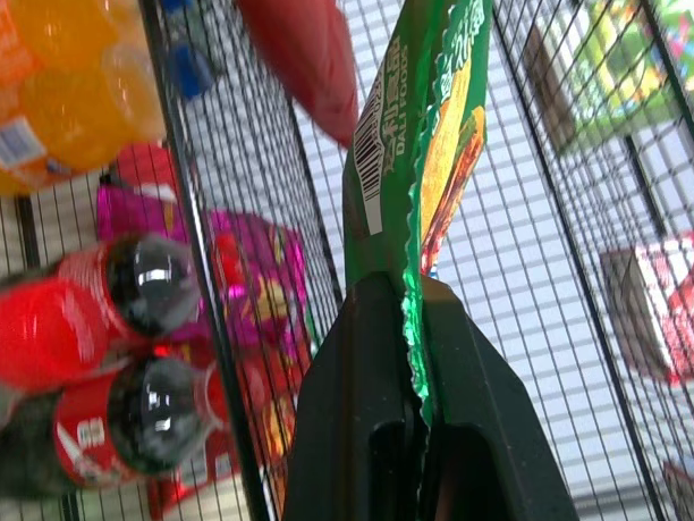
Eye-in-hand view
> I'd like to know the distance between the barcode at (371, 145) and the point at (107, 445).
19.5 centimeters.
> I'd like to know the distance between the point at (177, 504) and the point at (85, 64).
33.4 centimeters.
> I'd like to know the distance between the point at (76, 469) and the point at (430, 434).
22.5 centimeters.
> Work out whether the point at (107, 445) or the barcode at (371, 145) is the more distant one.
The point at (107, 445).
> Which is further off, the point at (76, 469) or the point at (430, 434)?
The point at (76, 469).
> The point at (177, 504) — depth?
36.8 centimeters.
